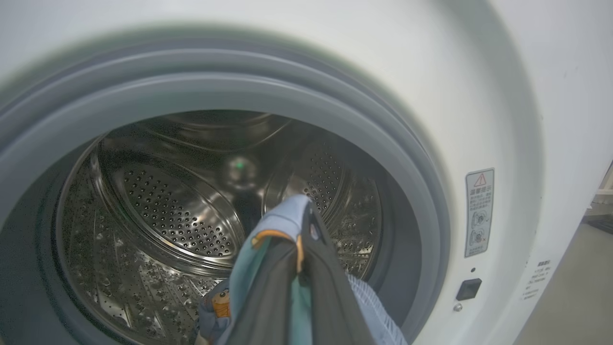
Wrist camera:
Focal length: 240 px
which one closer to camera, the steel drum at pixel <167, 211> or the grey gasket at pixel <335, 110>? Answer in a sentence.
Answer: Weighing the steel drum at pixel <167, 211> against the grey gasket at pixel <335, 110> for camera distance, the nearer is the grey gasket.
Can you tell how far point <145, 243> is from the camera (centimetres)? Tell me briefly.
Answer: Looking through the camera, point <145, 243> is about 49.0 cm away.
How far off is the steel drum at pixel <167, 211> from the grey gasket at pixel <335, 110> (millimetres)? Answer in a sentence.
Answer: The real-world distance between the grey gasket at pixel <335, 110> and the steel drum at pixel <167, 211> is approximately 513 mm.
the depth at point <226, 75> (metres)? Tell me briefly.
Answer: The camera is separated from point <226, 75> by 0.103 m.
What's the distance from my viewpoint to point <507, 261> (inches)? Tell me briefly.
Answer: Looking through the camera, point <507, 261> is about 8.2 in away.
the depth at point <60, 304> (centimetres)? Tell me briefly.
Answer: From the lens, point <60, 304> is about 17.3 cm away.
